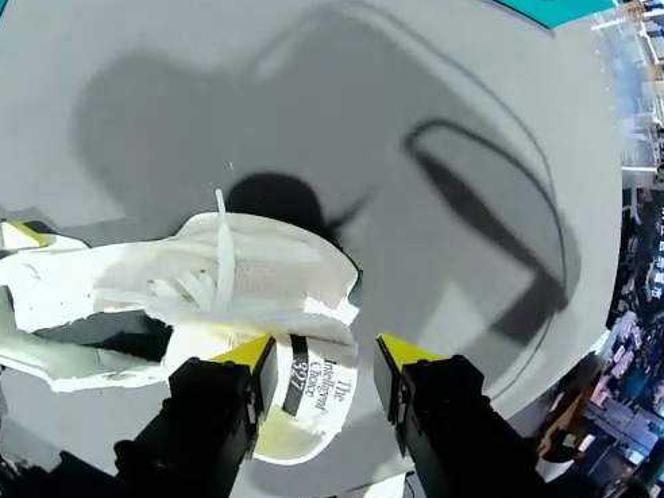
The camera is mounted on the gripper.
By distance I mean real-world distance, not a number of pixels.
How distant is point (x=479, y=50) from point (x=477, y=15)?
53 mm
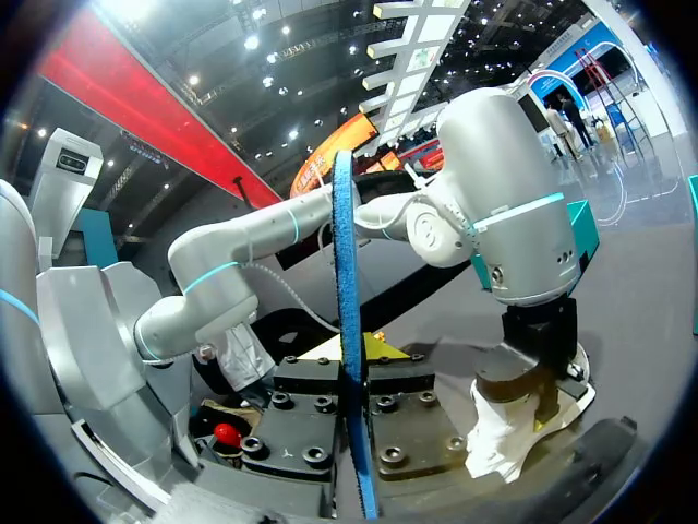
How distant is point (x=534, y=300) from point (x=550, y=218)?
65 mm
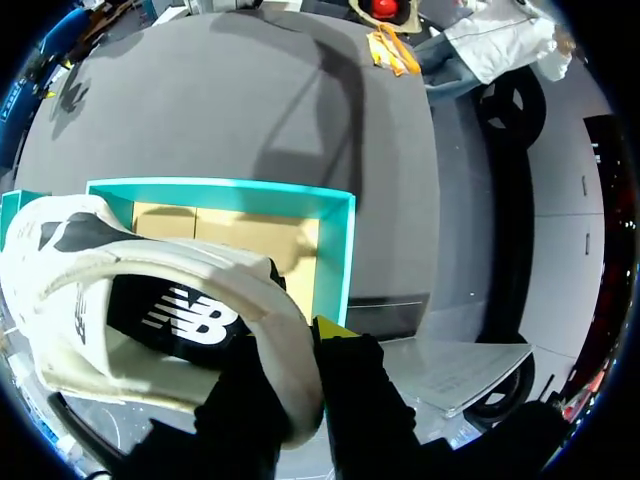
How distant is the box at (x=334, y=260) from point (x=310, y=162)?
194 mm
